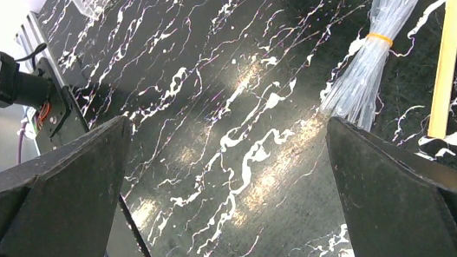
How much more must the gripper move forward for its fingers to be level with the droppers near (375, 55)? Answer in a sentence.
Counting only the direction the gripper points, the droppers near (375, 55) are ahead of the jaw tips by 13.3 centimeters.
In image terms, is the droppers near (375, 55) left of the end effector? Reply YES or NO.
NO
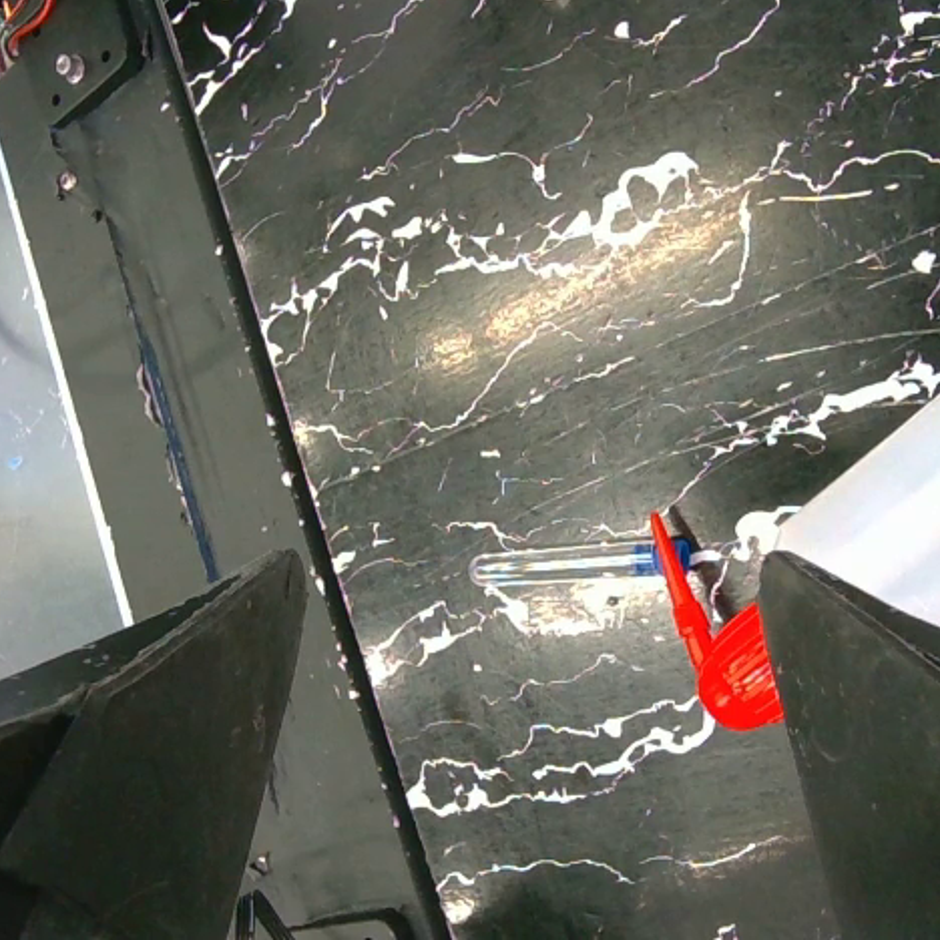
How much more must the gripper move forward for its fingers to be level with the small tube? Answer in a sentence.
Counting only the direction the gripper points, the small tube is ahead of the jaw tips by 8.4 centimeters.
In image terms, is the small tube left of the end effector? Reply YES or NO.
NO
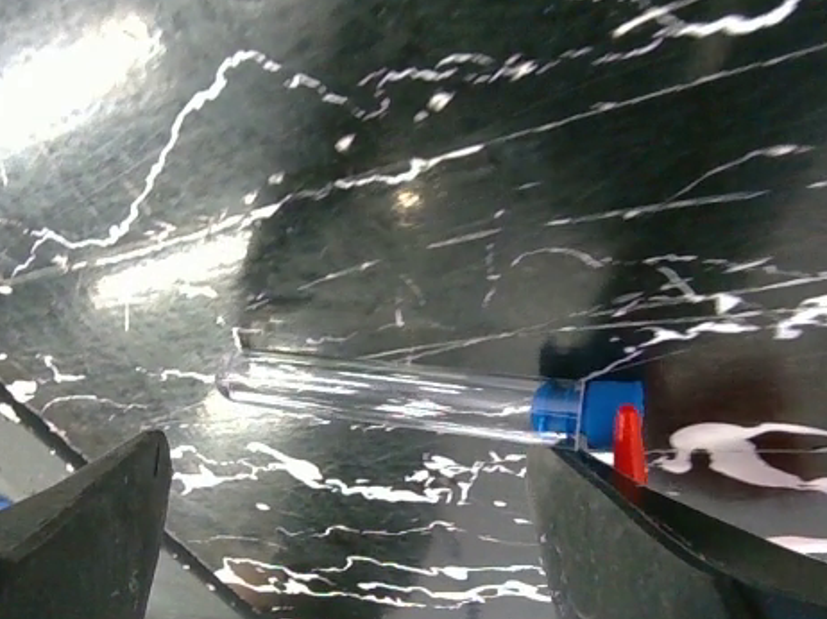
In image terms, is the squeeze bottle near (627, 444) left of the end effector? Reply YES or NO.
NO
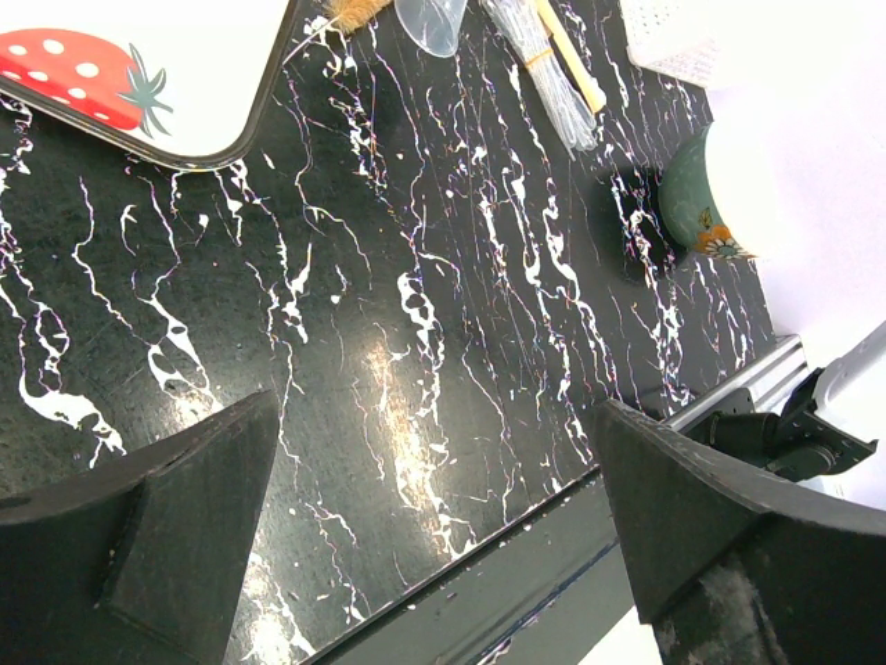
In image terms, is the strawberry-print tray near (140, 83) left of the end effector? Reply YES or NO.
YES
